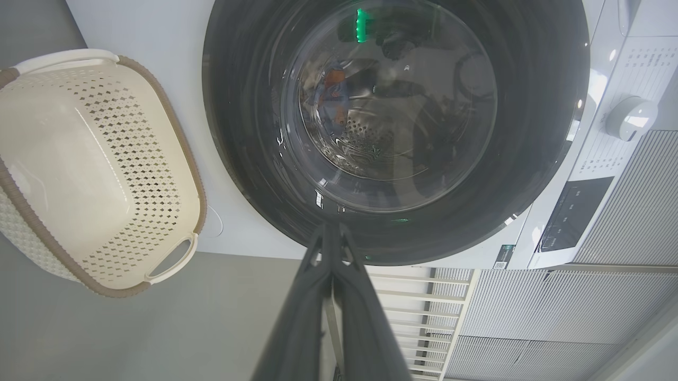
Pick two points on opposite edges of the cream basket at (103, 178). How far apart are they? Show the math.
Real span ≈ 29.1 cm
Edge pixels: (103, 50), (103, 294)
Span in pixels = 294 - 50 = 244 px
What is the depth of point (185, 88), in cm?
37.4
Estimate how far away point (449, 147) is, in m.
0.359
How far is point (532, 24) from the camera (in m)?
0.243
